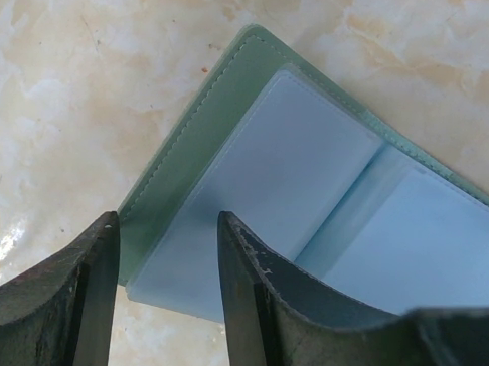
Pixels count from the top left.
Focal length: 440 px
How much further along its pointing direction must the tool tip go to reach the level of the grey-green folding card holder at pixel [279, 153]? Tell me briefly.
0.7 inches.
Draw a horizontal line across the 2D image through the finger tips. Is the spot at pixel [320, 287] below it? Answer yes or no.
Yes.
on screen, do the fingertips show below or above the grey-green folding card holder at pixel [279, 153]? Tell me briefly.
In the frame, the fingertips are below the grey-green folding card holder at pixel [279, 153].
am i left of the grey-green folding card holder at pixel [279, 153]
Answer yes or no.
yes
